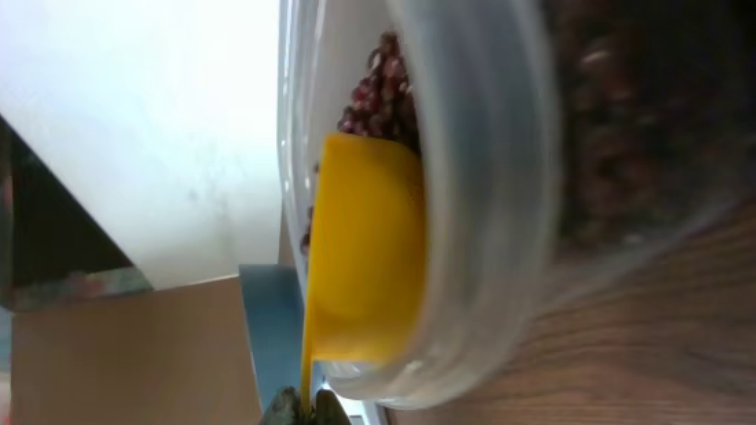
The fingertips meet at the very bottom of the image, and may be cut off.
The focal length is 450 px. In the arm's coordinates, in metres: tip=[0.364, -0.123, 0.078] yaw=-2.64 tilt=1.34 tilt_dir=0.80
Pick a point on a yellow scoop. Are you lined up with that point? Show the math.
Yellow scoop: at (366, 275)
Spot straight below the gripper: (668, 331)
Offset right in the picture ≈ -0.019 m
Offset up in the picture ≈ 0.017 m
Picture right, in the arm's axes = (cos(yaw), sin(yaw)) = (cos(-2.64), sin(-2.64)) = (-0.877, -0.481)
Picture up, in the arm's axes = (-sin(yaw), cos(yaw)) = (0.481, -0.877)
Move = offset right * picture right + offset up * picture up = -0.019 * (-0.877, -0.481) + 0.017 * (0.481, -0.877) = (0.025, -0.006) m
New position = tip + move = (0.364, -0.123) + (0.025, -0.006) = (0.389, -0.129) m
Length of the move = sqrt(0.025^2 + (-0.006)^2) = 0.026 m
Lined up (within 0.02 m)? 0.026 >= 0.02, so no
